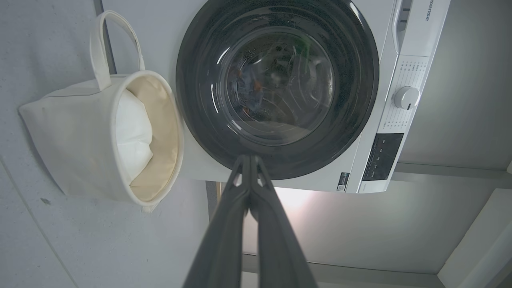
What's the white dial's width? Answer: The span of the white dial from edge to edge is 5.2 cm.
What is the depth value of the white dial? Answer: From where the picture was taken, the white dial is about 45.1 cm away.
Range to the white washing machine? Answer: From the lens, the white washing machine is about 50.5 cm away.
